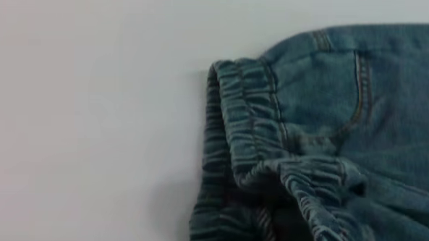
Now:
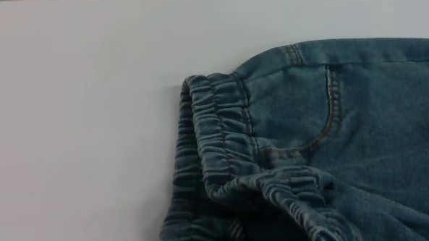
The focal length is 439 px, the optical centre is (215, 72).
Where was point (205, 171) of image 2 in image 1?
[233, 159]
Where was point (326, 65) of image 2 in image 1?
[355, 51]
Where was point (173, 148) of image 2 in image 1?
[201, 133]
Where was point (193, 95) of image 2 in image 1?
[221, 80]
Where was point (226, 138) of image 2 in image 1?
[255, 124]
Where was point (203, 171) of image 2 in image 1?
[232, 159]
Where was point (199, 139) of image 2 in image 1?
[227, 125]
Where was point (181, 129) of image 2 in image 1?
[208, 114]
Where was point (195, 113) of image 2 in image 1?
[223, 99]
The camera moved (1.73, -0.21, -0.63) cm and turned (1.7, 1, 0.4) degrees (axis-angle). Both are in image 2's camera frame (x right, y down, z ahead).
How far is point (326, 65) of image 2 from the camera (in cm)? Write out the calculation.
Match in image 1: (355, 51)
Lens distortion: small
Corrected for the turn = (355, 51) rotated by (-1.7, -1, -0.4) degrees = (346, 63)
Shift in x = 346 - 326 = 20 px
Pixels from centre = 346 - 215 = 131 px
Depth = (focal length * move right - pixels from centre * move ahead) / shift = (439 * 1.73 - 131 * (-0.63)) / 20 = (759.47 - (-82.53)) / 20 = 842 / 20 = 42.1 cm
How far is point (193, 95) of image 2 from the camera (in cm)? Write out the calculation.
Match in image 1: (221, 80)
Lens distortion: small
Corrected for the turn = (221, 80) rotated by (-1.7, -1, -0.4) degrees = (213, 93)
Shift in x = 213 - 193 = 20 px
Pixels from centre = 213 - 215 = -2 px
Depth = (focal length * move right - pixels from centre * move ahead) / shift = (439 * 1.73 - (-2) * (-0.63)) / 20 = (759.47 - 1.26) / 20 = 758.21 / 20 = 37.9 cm
